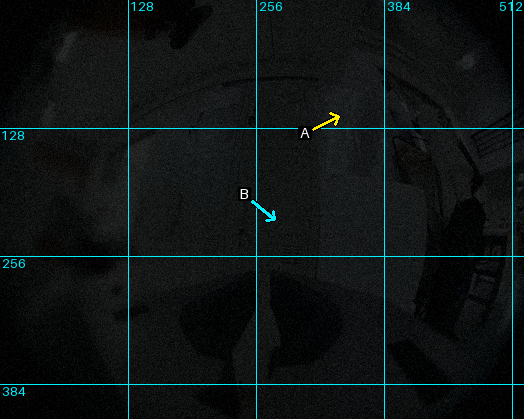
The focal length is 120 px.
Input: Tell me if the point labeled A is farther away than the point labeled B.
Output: Yes
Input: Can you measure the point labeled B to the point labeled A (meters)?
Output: 0.610 m
